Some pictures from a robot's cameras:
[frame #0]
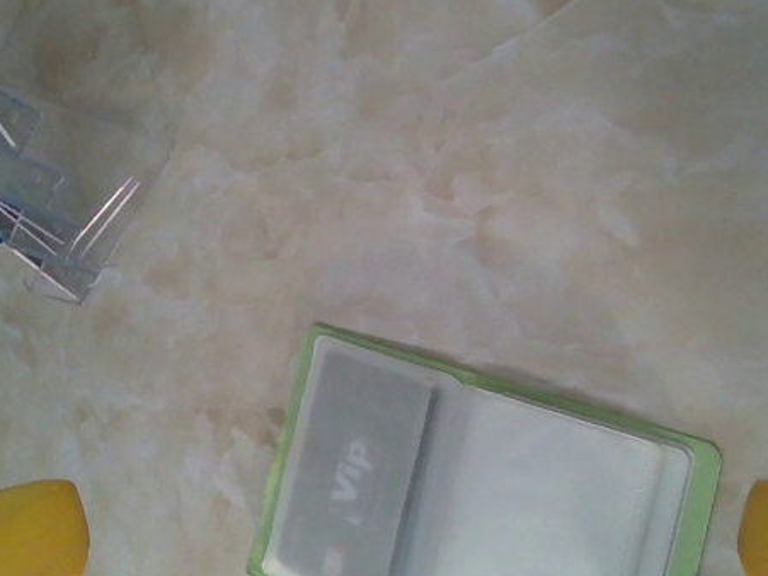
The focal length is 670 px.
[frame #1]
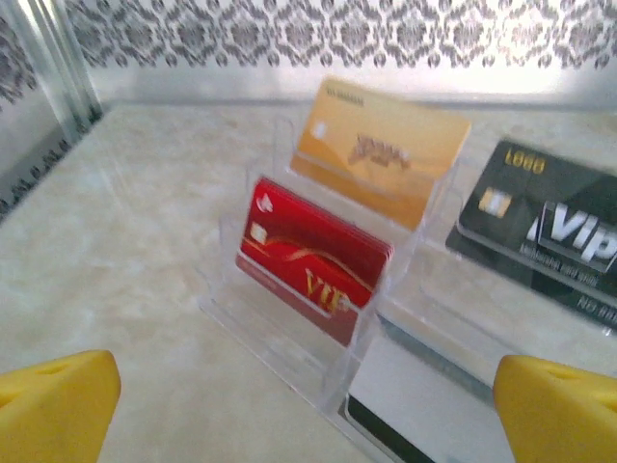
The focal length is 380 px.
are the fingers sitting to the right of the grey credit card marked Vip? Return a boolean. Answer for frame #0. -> true
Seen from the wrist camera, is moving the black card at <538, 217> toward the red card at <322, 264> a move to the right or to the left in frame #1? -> left
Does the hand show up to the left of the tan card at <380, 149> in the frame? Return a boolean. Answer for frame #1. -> true
